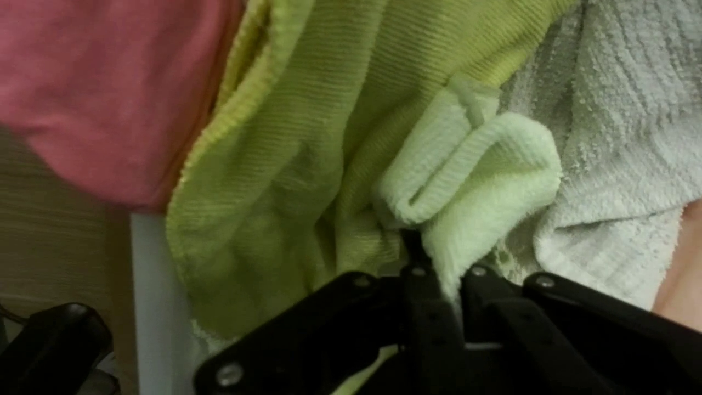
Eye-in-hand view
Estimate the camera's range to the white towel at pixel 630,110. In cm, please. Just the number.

15.8

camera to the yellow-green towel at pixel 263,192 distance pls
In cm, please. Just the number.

14.0

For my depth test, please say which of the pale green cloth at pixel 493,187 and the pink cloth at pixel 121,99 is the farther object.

pale green cloth

